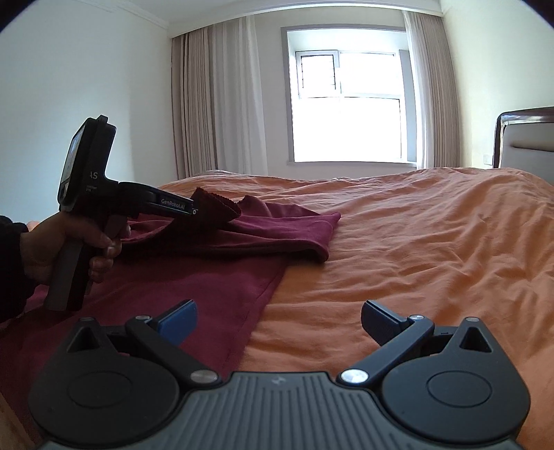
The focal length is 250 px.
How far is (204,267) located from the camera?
0.30 meters

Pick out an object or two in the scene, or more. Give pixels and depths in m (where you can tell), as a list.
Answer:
- curtained window [346,104]
- orange rumpled bedspread [433,249]: 0.298 m

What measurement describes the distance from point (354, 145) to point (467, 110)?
1525 millimetres

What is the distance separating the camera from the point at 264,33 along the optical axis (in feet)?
7.46

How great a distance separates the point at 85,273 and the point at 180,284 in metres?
0.11

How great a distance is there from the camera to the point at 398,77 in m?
2.63

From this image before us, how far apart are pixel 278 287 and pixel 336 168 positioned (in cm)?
266.1

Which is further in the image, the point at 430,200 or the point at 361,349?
the point at 430,200

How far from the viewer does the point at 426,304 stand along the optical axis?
0.655ft

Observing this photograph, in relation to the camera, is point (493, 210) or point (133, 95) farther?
point (133, 95)

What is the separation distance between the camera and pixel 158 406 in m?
0.04

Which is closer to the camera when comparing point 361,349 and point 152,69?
point 361,349

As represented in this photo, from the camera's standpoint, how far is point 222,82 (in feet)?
8.22

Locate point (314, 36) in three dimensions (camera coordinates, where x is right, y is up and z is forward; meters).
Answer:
(0.417, 2.463, 2.382)

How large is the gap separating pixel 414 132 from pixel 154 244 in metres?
3.24

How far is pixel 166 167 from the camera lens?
2710 millimetres

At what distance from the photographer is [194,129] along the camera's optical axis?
2.73 m

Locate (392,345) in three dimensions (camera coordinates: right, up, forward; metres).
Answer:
(0.036, -0.034, 0.071)
